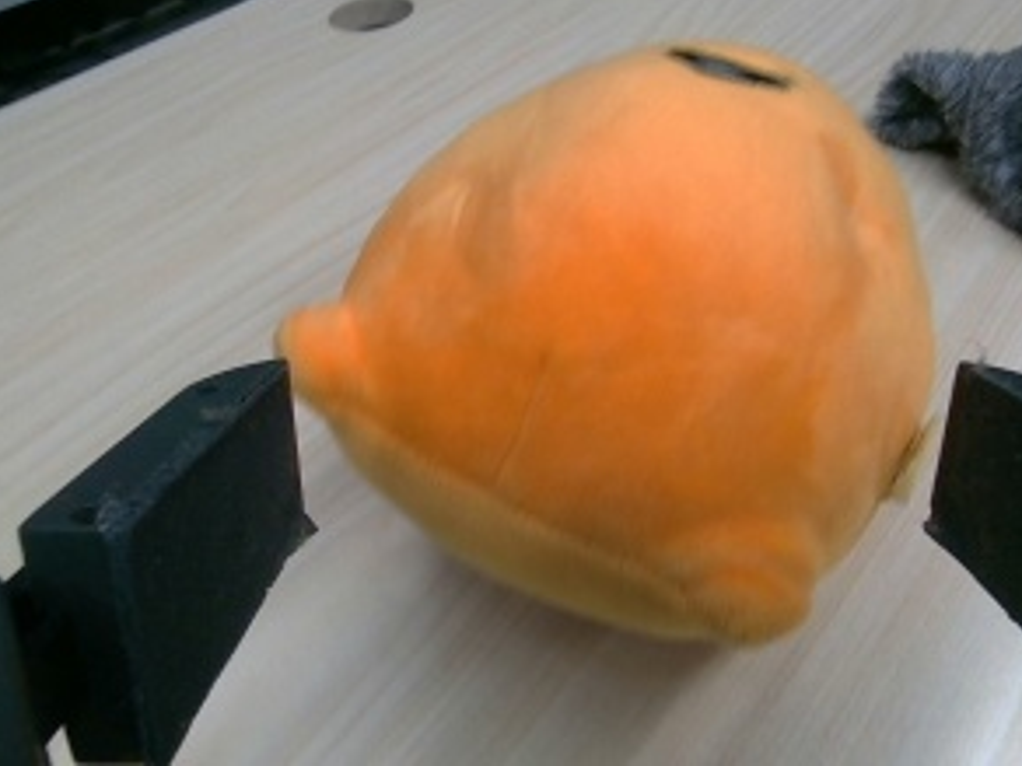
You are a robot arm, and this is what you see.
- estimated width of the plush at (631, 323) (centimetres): 10.9
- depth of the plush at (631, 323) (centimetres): 12.3
